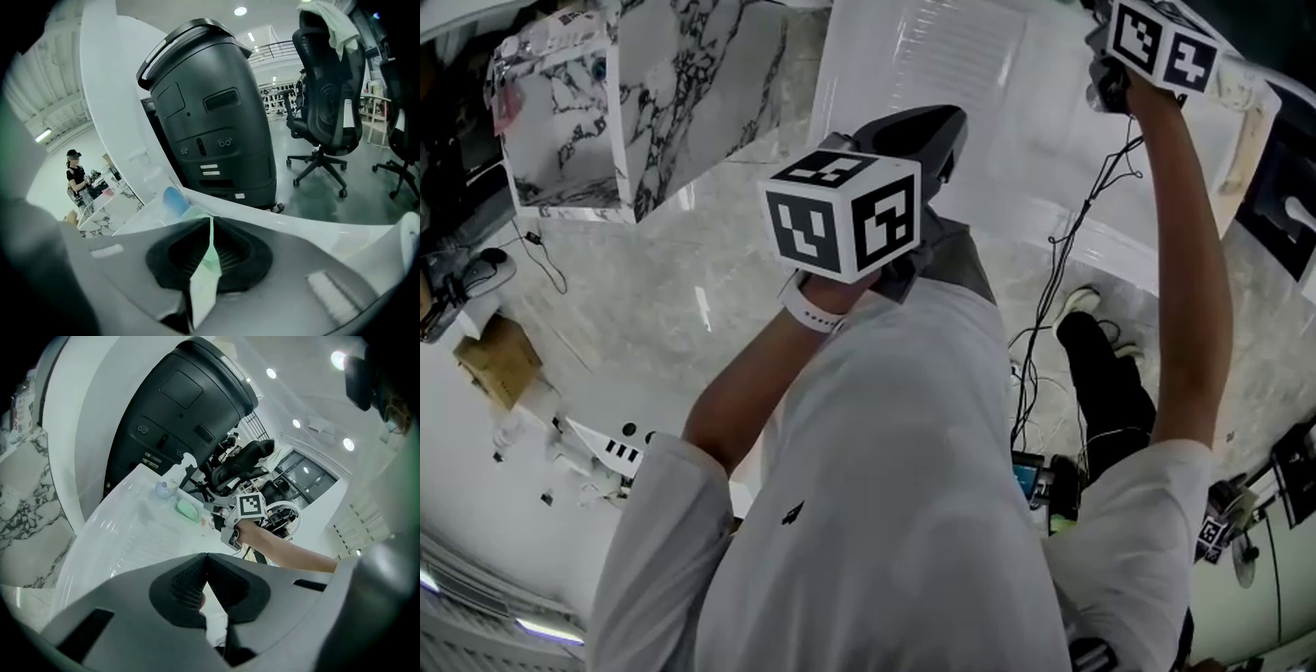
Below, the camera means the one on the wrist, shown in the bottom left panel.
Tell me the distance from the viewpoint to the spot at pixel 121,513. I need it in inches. The camera is 7.4 in from the spot at pixel 121,513.
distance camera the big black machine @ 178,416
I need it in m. 0.342 m, roughly.
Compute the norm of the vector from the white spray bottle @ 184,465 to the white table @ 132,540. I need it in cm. approx 22.8 cm
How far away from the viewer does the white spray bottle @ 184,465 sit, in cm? The white spray bottle @ 184,465 sits about 25.7 cm away.
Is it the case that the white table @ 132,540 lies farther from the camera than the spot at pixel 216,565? yes
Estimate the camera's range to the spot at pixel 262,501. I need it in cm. Its depth is about 22.8 cm.
